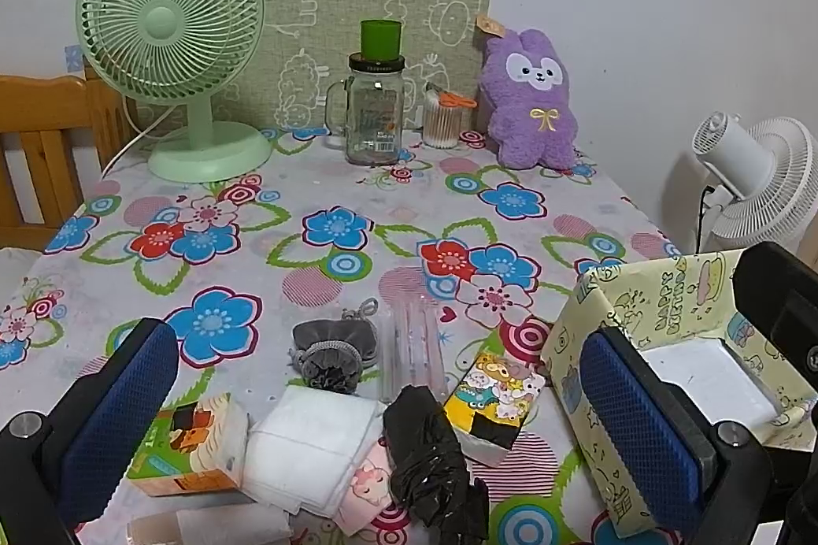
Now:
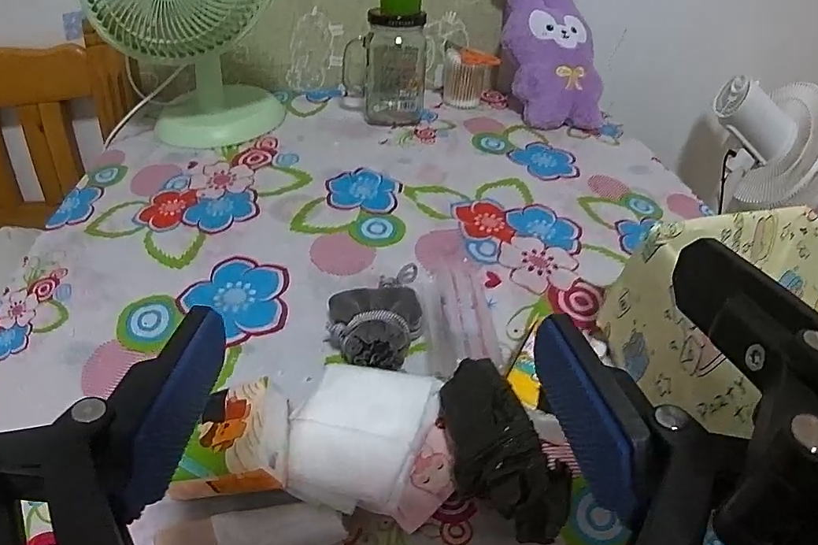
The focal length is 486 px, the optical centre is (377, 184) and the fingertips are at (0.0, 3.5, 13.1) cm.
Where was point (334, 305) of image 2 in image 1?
[297, 333]
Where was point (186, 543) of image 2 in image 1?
[154, 532]
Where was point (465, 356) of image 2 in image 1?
[408, 383]
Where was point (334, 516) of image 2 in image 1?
[282, 516]
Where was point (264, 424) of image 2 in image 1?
[224, 432]
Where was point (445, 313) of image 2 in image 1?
[397, 345]
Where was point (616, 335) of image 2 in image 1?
[556, 369]
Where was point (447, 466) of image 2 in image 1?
[386, 479]
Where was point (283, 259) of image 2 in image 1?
[258, 290]
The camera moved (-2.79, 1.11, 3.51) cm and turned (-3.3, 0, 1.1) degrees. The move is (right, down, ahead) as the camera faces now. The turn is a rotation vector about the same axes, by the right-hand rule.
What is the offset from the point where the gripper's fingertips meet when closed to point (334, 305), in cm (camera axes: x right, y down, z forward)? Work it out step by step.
In image 1: (297, 333)
Lens distortion: too large to triangulate
Estimated depth: about 30.5 cm
Right of the camera = (x - centre x) * depth / focal length = (334 - 377) * 30.5 / 486 = -2.7 cm
Down from the camera = (y - centre y) * depth / focal length = (305 - 184) * 30.5 / 486 = 7.6 cm
Offset = (right, down, depth) - fingertips = (-2.7, 7.6, 30.5) - (0.0, 3.5, 13.1) = (-2.7, 4.1, 17.4) cm
Would closing now pinch that exact spot? no
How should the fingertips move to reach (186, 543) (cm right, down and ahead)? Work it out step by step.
In image 1: (154, 532)
Lens distortion: too large to triangulate
Estimated depth: about 17.2 cm
Right of the camera: about -9.1 cm
Down from the camera: about 17.2 cm
Offset = (right, down, depth) - fingertips = (-9.1, 17.2, 17.2) - (0.0, 3.5, 13.1) = (-9.1, 13.7, 4.1) cm
Would closing now pinch that exact spot? no
